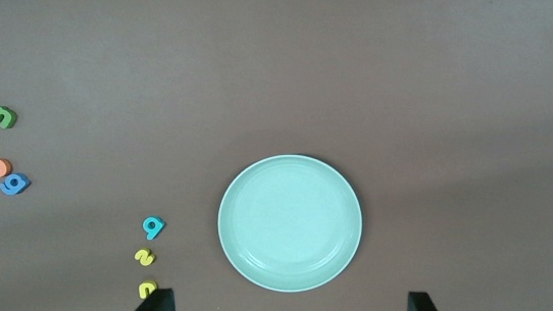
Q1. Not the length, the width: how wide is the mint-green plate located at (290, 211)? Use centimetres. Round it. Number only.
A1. 20

